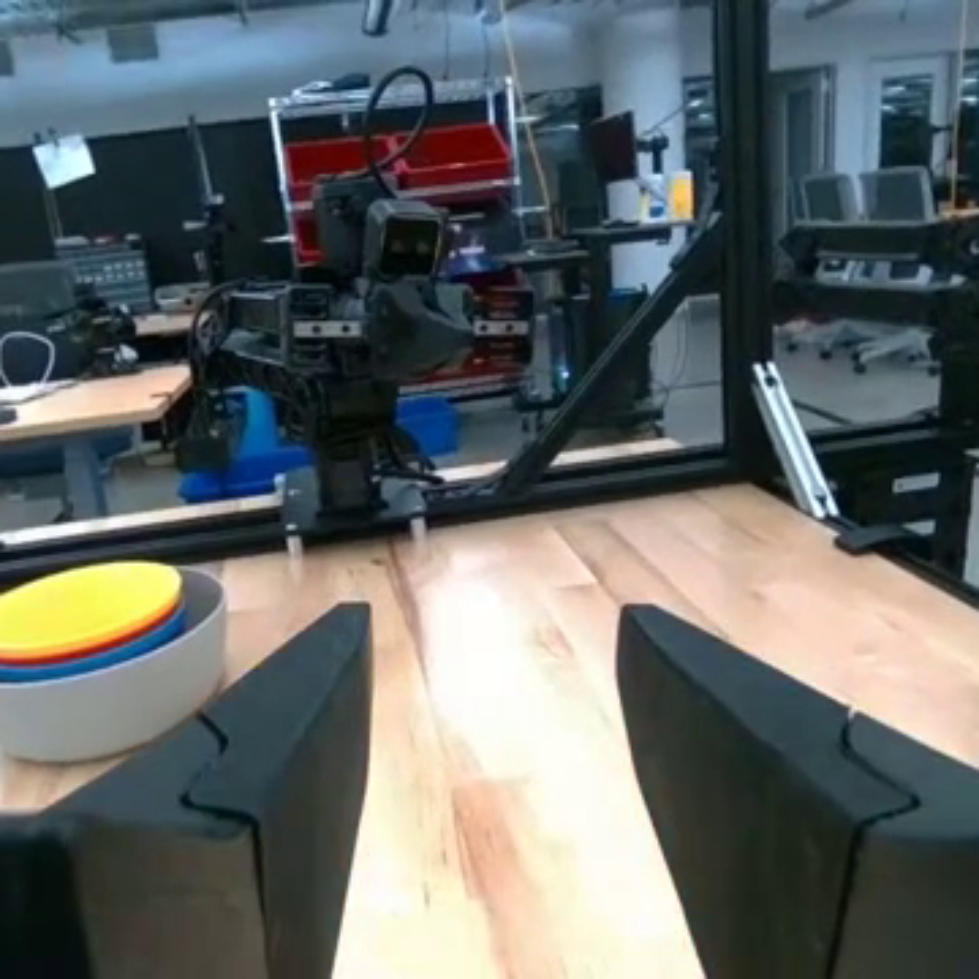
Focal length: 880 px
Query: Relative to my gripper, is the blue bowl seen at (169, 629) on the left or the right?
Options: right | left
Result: left
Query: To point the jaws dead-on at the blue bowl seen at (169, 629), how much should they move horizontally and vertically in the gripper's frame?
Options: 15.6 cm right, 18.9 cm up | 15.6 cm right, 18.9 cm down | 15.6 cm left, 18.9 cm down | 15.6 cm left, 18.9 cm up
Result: 15.6 cm left, 18.9 cm down
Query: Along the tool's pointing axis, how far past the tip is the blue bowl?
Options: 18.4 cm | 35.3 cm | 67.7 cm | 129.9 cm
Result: 35.3 cm
